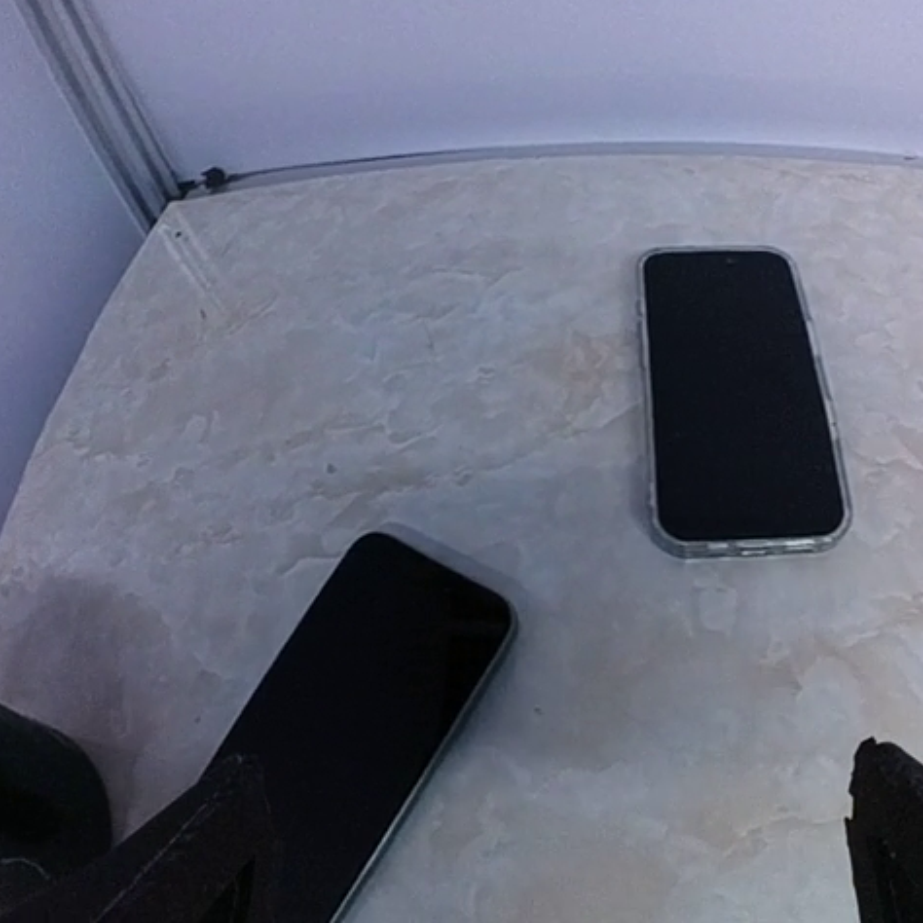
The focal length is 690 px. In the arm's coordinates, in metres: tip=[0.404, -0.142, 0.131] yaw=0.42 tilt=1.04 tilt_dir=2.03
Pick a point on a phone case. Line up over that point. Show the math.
Phone case: at (789, 544)
Spot straight below the gripper: (587, 829)
Error right in the picture ≈ 0.076 m
Error up in the picture ≈ 0.092 m
Picture right, in the arm's axes = (cos(yaw), sin(yaw)) = (cos(0.42), sin(0.42)) = (0.913, 0.408)
Picture up, in the arm's axes = (-sin(yaw), cos(yaw)) = (-0.408, 0.913)
Move = error right * picture right + error up * picture up = 0.076 * (0.913, 0.408) + 0.092 * (-0.408, 0.913) = (0.032, 0.115) m
Goal = tip + move = (0.404, -0.142) + (0.032, 0.115) = (0.436, -0.027) m
Distance to move = sqrt(0.032^2 + 0.115^2) = 0.119 m
Already lined up (within 0.02 m)? 0.119 >= 0.02, so no
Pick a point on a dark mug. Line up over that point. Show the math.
Dark mug: at (18, 816)
Spot straight below the gripper: (587, 829)
Error right in the picture ≈ -0.180 m
Error up in the picture ≈ -0.018 m
Picture right, in the arm's axes = (cos(yaw), sin(yaw)) = (cos(0.42), sin(0.42)) = (0.913, 0.408)
Picture up, in the arm's axes = (-sin(yaw), cos(yaw)) = (-0.408, 0.913)
Move = error right * picture right + error up * picture up = -0.180 * (0.913, 0.408) + (-0.018) * (-0.408, 0.913) = (-0.157, -0.090) m
Goal = tip + move = (0.404, -0.142) + (-0.157, -0.090) = (0.247, -0.232) m
Distance to move = sqrt((-0.157)^2 + (-0.090)^2) = 0.181 m
Already lined up (within 0.02 m)? 0.181 >= 0.02, so no
